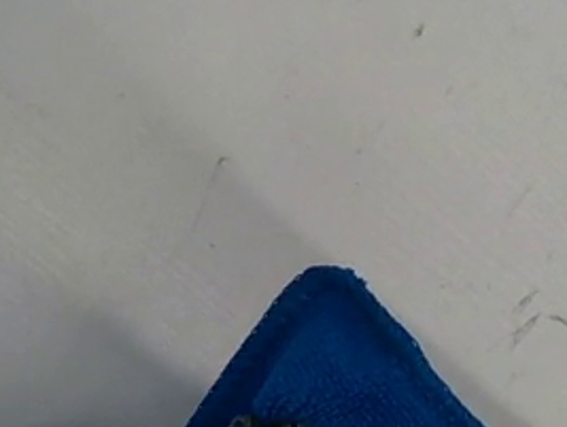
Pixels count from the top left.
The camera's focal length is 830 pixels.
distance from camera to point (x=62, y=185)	258mm.
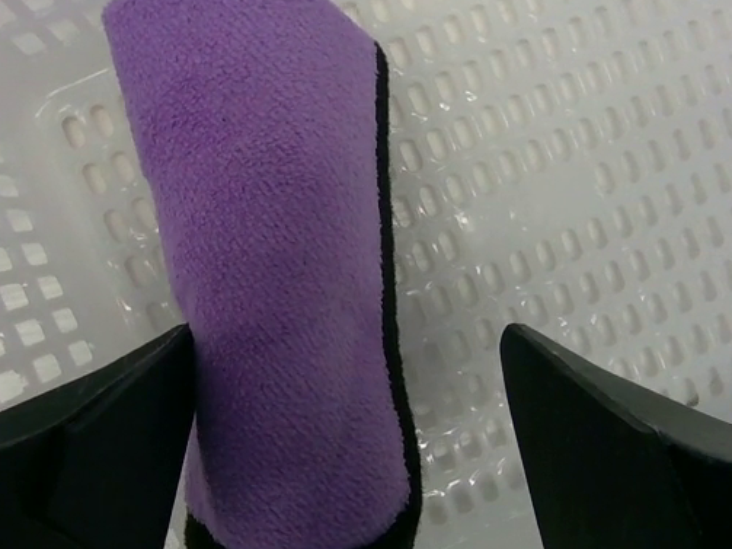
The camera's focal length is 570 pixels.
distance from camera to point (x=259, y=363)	122mm.
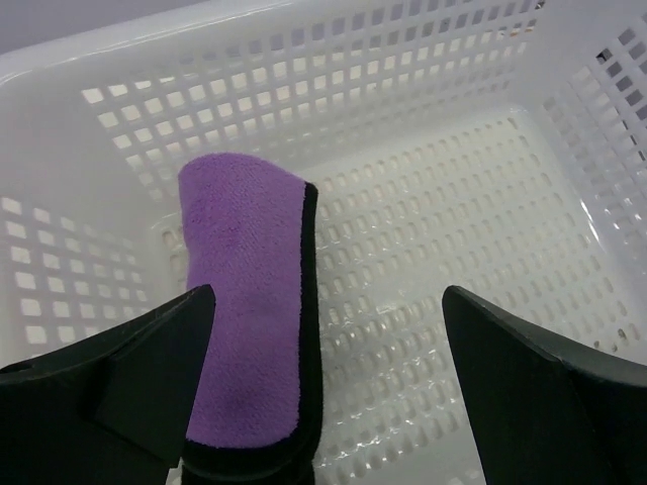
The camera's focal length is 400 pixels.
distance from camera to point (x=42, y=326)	147mm.
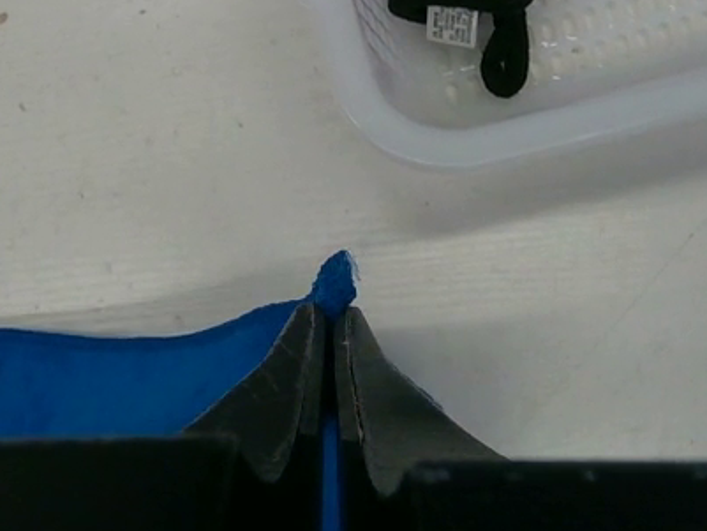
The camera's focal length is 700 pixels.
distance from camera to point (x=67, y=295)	316mm.
